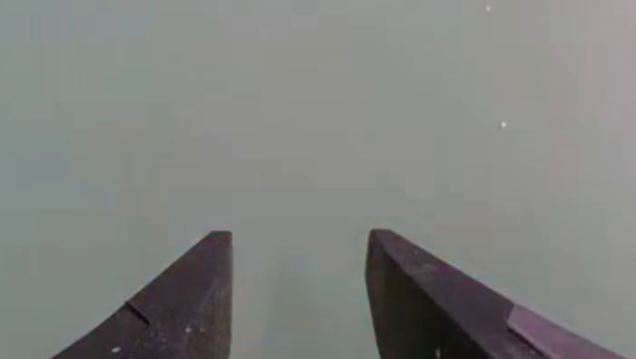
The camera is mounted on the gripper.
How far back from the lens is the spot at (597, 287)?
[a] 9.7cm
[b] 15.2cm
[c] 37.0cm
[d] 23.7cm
b
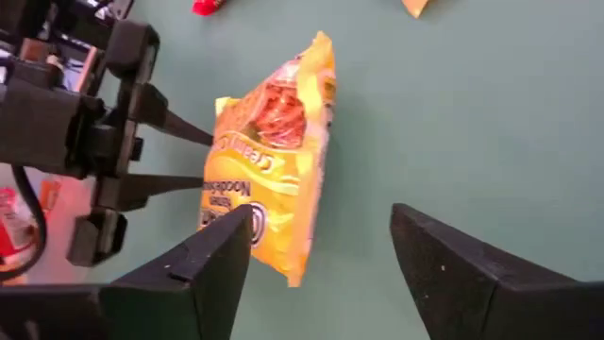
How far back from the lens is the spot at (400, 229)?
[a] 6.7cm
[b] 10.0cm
b
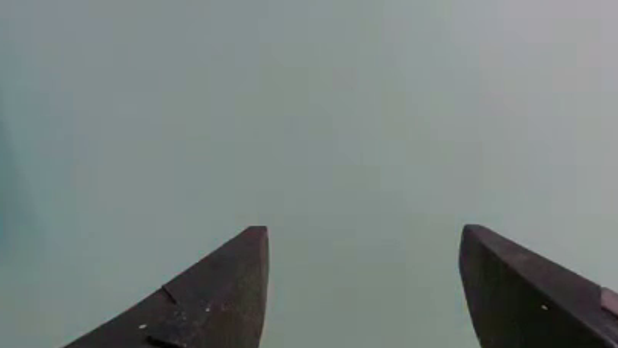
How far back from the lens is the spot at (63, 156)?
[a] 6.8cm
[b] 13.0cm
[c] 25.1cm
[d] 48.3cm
c
